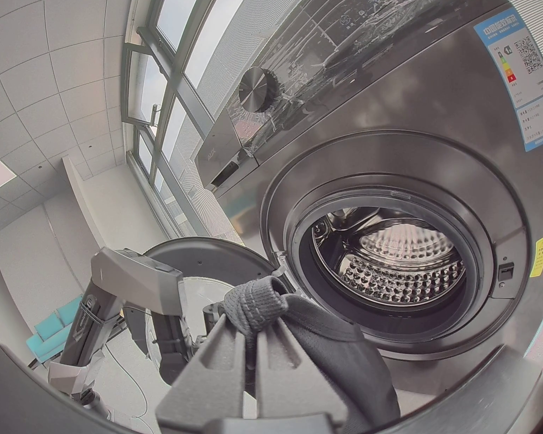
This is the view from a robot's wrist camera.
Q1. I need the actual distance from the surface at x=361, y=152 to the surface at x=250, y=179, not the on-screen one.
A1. about 18.8 cm

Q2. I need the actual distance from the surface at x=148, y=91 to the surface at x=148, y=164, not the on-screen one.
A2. about 169.3 cm

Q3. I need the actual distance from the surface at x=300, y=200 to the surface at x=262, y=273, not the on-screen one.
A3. about 18.5 cm

